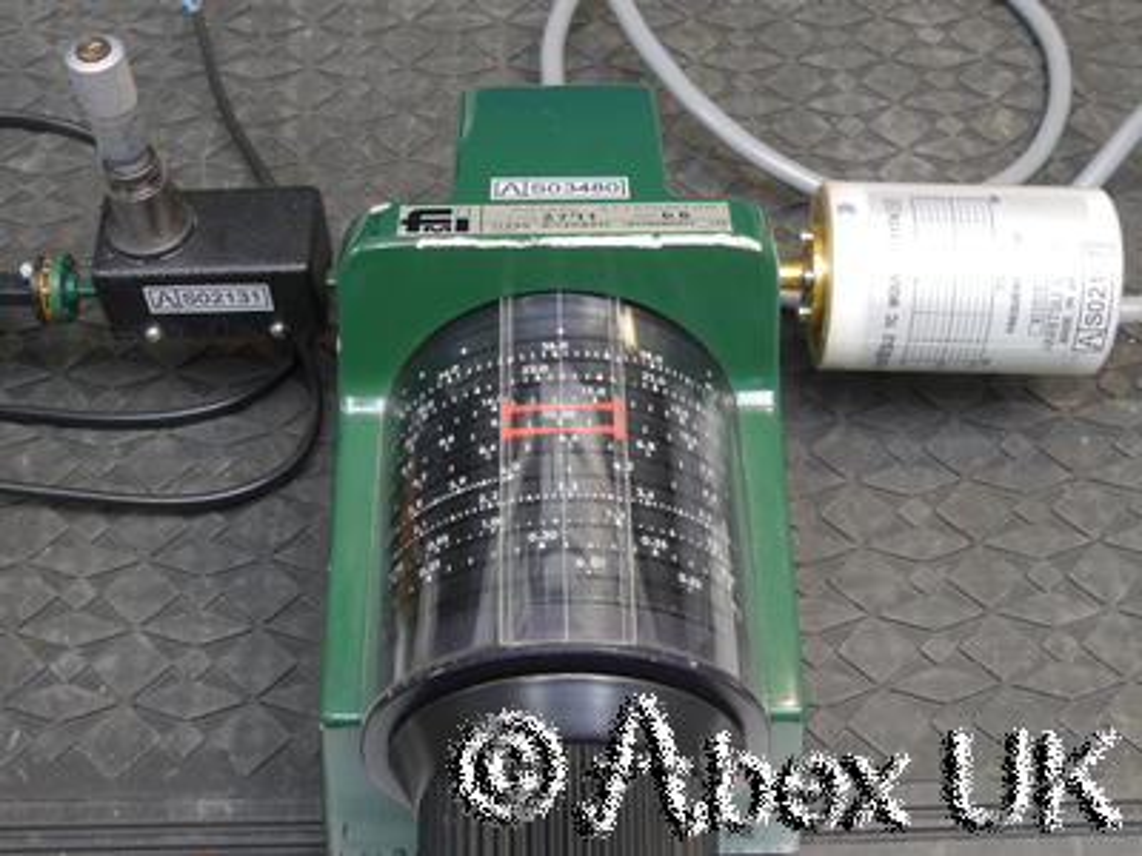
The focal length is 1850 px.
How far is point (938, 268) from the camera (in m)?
0.494
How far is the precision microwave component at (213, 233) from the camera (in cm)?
49.4
